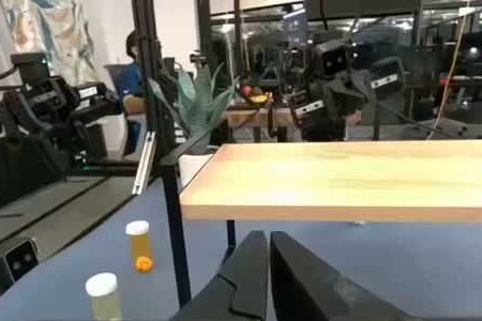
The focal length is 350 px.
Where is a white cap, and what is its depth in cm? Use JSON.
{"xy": [101, 284], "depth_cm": 33.0}
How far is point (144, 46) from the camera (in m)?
0.716
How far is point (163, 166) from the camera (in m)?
0.258
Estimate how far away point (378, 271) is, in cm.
39.1
